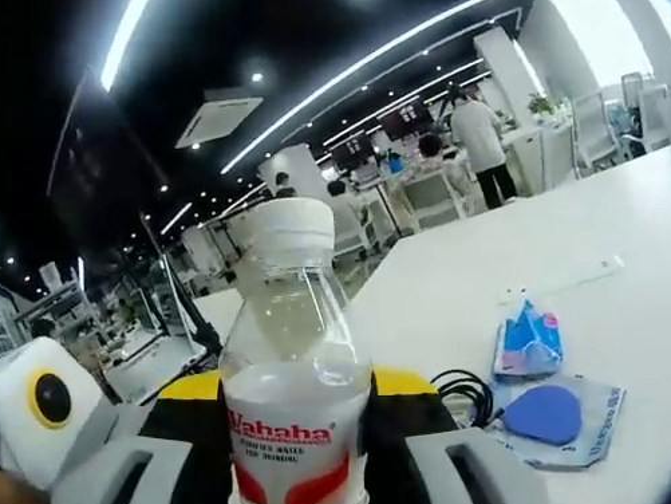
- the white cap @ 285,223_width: 1.8cm
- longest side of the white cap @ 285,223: 3.0cm
